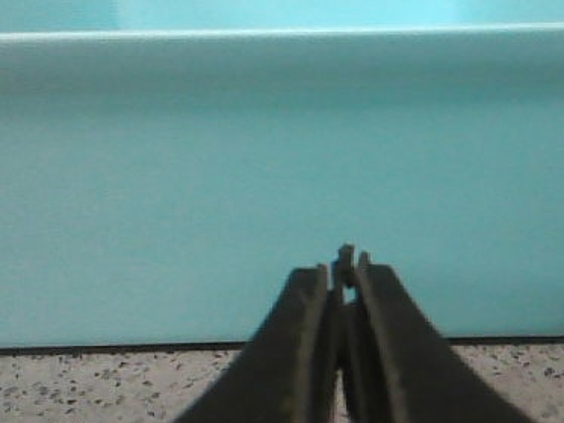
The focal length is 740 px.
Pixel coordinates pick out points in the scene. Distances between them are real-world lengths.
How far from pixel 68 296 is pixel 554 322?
0.14 meters

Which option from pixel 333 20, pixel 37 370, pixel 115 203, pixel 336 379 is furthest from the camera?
pixel 333 20

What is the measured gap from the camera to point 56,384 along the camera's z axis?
0.23 metres

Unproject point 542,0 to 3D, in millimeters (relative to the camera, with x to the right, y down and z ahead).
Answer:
(101, -82, 278)

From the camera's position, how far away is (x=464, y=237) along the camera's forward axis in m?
0.20

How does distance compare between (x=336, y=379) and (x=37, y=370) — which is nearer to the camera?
(x=336, y=379)

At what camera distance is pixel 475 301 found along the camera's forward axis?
0.22 m

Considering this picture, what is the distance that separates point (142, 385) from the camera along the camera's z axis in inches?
8.77

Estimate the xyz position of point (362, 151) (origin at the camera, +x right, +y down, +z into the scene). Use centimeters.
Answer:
(2.1, -1.5, 18.9)

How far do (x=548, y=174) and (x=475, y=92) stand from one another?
0.105 feet

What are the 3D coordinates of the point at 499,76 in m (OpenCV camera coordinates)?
(0.053, -0.033, 0.174)

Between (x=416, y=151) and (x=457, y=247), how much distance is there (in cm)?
3.3

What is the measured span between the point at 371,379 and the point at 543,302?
13.6cm

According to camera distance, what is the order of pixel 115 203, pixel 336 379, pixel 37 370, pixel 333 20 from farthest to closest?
pixel 333 20, pixel 37 370, pixel 115 203, pixel 336 379

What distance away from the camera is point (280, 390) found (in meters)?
0.08

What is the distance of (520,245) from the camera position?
20.3 centimetres

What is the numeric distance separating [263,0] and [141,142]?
30.9 cm

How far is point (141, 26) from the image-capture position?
1.605ft

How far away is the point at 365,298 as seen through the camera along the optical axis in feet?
0.35

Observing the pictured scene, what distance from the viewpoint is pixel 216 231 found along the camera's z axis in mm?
206

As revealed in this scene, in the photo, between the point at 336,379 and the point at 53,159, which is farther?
the point at 53,159

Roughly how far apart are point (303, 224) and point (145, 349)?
0.07 meters

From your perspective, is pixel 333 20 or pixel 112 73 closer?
pixel 112 73
